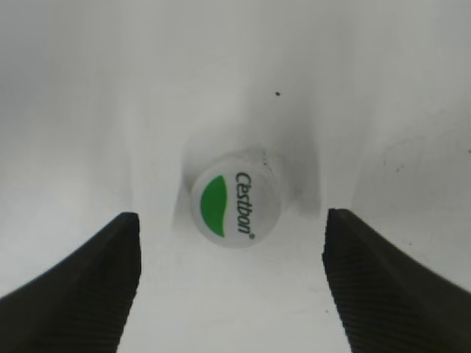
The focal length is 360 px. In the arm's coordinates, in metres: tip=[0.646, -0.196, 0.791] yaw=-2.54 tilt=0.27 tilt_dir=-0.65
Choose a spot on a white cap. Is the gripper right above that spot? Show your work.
White cap: at (236, 200)
Spot straight below the gripper: (233, 238)
Gap right in the image: about 0.001 m
Gap up in the image: about 0.016 m
Image right, in the arm's axes = (cos(yaw), sin(yaw)) = (cos(-2.54), sin(-2.54)) = (-0.824, -0.566)
Image up, in the arm's axes = (-sin(yaw), cos(yaw)) = (0.566, -0.824)
Move = gap right * image right + gap up * image up = 0.001 * (-0.824, -0.566) + 0.016 * (0.566, -0.824) = (0.008, -0.014) m
Goal = tip + move = (0.646, -0.196) + (0.008, -0.014) = (0.654, -0.210) m
Length of the move = sqrt(0.008^2 + (-0.014)^2) = 0.016 m
Lined up (within 0.02 m)? 0.016 < 0.02, so yes
